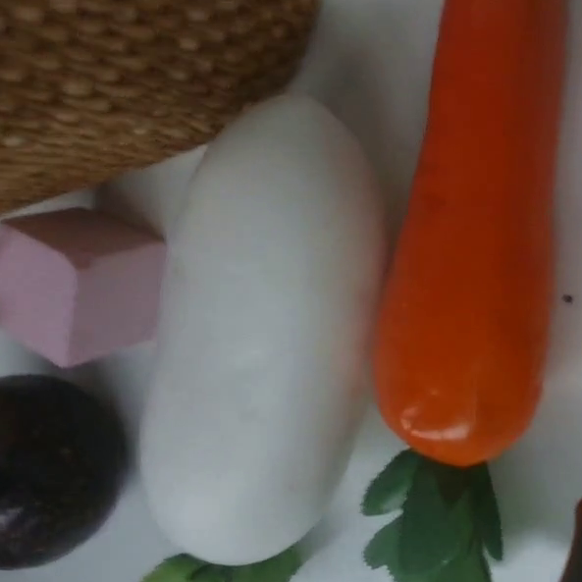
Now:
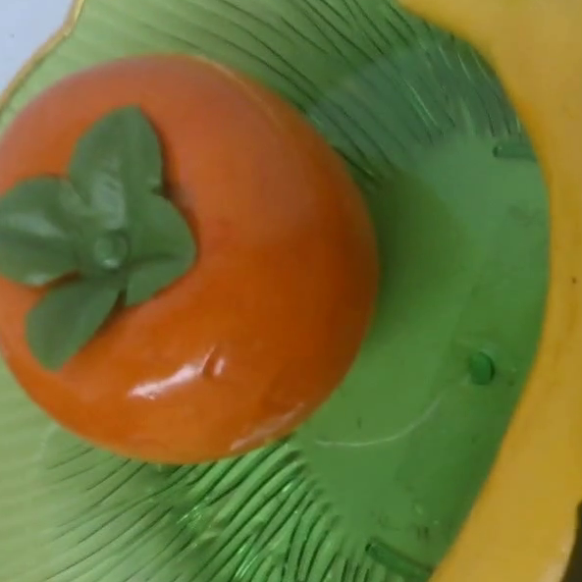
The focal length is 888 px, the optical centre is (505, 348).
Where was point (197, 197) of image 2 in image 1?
out of view
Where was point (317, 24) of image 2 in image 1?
out of view
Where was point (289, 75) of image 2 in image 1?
out of view
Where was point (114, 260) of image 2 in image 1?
out of view
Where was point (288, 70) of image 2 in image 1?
out of view
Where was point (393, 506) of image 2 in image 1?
out of view
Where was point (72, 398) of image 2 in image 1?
out of view
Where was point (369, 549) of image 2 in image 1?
out of view
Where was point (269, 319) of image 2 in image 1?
out of view
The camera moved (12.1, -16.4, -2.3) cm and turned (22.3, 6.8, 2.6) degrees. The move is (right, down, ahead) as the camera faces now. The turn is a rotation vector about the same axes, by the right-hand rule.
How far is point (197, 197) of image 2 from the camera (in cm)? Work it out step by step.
Match in image 1: out of view, so can't triangulate
Depth ~ 17.5 cm
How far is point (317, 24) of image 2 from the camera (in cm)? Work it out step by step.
Match in image 1: out of view, so can't triangulate
Depth ~ 21.8 cm
